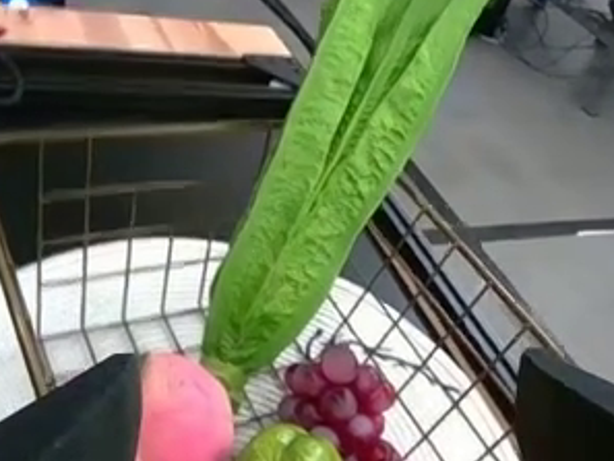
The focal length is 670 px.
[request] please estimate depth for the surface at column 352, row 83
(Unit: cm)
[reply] 35.3 centimetres
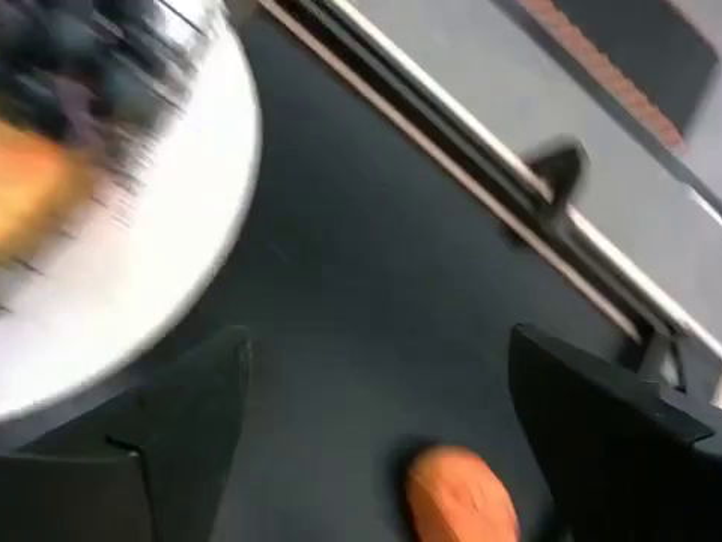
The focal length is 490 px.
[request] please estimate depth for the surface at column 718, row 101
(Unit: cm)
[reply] 176.4 centimetres
